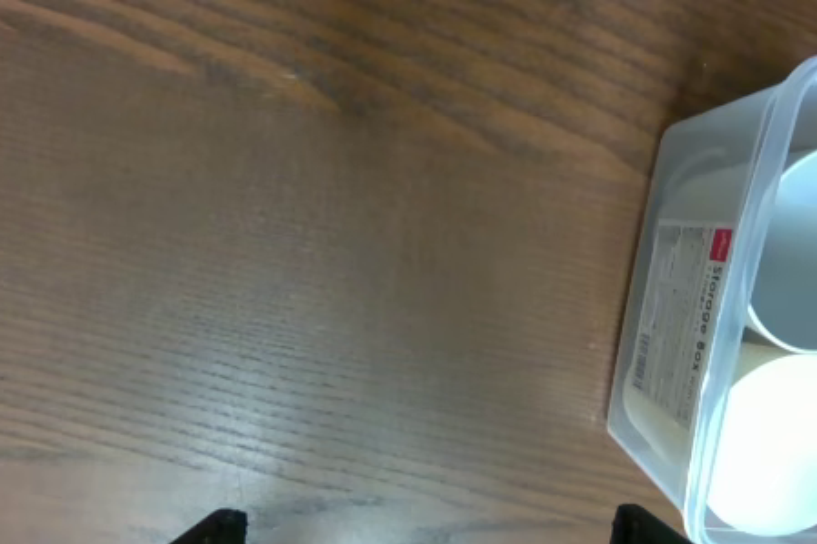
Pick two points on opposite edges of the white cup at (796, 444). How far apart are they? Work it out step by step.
True span ≈ 7.3 cm
Endpoints: (777, 535), (816, 356)
Apparent span = √((816 - 777)² + (535 - 356)²) = 183 px
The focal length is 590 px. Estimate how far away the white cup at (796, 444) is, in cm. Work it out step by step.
Distance = focal length × true span / apparent span = 590 × 7.3 / 183 = 23.5 cm
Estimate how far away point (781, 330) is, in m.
0.222
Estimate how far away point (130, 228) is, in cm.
26.3
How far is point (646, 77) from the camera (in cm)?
28.0
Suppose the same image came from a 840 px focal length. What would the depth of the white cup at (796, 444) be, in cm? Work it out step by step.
Distance = focal length × true span / apparent span = 840 × 7.3 / 183 = 33.5 cm
